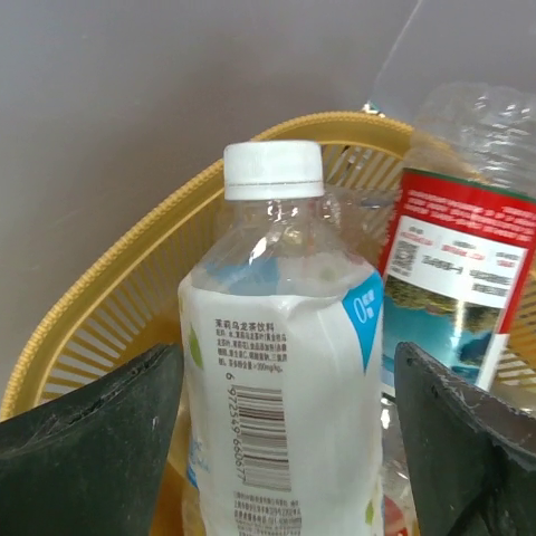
Operator: If a cursor moved straight across the picture from right to left, would it pass the white-label bottle located at (278,290) before the red-label bottle located at (470,240)?
Robot: No
Operator: Was the camera aimed too far right to have the red-label bottle located at (470,240) centred?
Robot: No
Operator: In which direction, left or right, would the bin located at (111,293) travel across the frame if it were taken away from the middle?
Robot: Left
